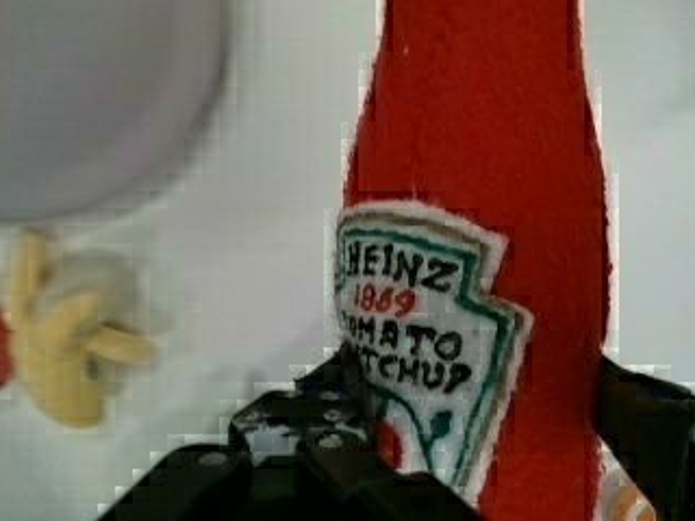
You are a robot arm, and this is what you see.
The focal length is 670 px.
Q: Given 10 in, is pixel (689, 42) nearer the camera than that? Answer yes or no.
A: No.
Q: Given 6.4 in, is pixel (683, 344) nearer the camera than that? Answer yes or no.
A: No.
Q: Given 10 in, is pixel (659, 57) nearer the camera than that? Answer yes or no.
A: No.
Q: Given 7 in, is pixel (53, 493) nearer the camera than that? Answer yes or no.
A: No.
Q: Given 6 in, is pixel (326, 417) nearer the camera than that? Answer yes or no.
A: Yes.
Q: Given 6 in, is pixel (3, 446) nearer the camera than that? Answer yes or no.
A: No.
